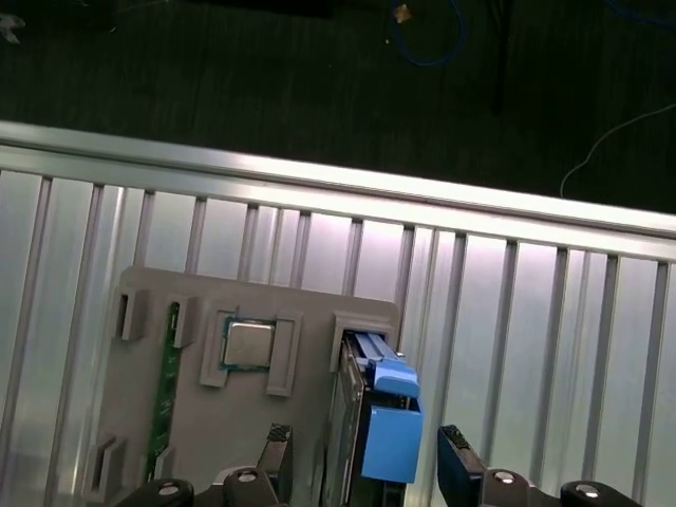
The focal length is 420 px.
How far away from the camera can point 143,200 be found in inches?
12.36

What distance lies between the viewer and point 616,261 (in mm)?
322

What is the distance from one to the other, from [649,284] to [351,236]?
23.4cm

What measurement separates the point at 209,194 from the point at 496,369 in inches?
10.02

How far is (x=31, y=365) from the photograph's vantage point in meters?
0.308

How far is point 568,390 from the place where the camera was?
1.037 feet

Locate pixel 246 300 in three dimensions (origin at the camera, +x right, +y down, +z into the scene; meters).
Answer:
(-0.067, 0.031, 0.305)

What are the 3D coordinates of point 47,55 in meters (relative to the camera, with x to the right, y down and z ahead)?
(-0.809, -0.564, 1.149)

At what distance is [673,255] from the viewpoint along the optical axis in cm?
32.0

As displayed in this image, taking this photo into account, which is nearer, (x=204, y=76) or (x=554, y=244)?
(x=554, y=244)

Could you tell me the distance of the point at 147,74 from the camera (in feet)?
3.778

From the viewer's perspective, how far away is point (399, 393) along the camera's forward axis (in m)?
0.158

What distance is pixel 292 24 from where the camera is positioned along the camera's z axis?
45.64 inches

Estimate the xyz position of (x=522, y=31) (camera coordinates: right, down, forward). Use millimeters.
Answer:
(523, -645, 1173)

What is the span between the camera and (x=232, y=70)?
1154 millimetres

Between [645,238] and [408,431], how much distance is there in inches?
11.04

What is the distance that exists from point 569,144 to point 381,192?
1.085 m

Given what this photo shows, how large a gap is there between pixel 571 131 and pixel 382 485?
127.5 centimetres

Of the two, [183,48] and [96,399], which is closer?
[96,399]

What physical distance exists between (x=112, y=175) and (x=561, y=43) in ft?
4.271

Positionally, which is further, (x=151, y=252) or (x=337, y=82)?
(x=337, y=82)
